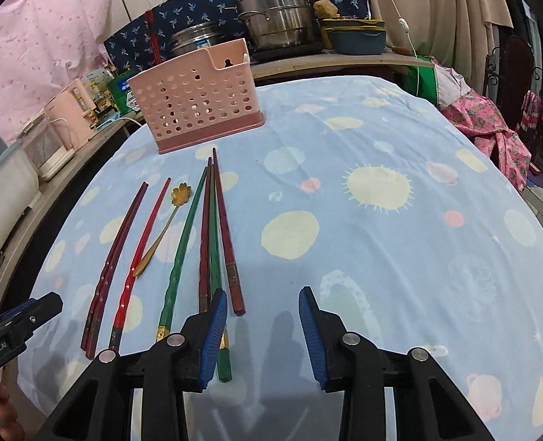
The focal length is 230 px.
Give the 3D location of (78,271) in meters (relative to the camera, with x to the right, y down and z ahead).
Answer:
(-0.236, 0.058, 0.212)

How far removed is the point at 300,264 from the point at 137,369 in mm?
125

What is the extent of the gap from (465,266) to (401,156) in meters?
0.140

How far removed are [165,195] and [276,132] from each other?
168mm

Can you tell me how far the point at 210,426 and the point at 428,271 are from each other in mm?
172

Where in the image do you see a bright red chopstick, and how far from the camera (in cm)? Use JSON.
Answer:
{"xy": [138, 255], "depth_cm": 20.0}

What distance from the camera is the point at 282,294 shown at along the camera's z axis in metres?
0.150

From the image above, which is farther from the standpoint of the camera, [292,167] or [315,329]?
[292,167]

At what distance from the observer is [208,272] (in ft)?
0.562

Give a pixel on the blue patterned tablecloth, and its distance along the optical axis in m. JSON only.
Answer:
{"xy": [376, 247], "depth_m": 0.157}

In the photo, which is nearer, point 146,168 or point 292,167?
point 292,167

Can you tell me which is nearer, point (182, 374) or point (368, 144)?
point (182, 374)

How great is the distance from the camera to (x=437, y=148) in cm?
22.2

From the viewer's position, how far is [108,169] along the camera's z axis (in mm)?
395

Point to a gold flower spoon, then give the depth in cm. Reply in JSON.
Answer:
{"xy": [163, 229], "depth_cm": 22.4}

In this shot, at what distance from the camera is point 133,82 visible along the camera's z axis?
0.266 m

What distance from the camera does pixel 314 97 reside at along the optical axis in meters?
0.395

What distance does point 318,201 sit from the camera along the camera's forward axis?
20.1 cm

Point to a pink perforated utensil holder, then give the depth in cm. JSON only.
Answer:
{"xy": [196, 101], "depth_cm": 30.5}

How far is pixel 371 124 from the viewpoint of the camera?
0.281 meters

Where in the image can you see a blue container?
(357,36)

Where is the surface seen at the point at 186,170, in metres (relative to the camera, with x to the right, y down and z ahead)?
(-0.111, -0.067, 0.291)
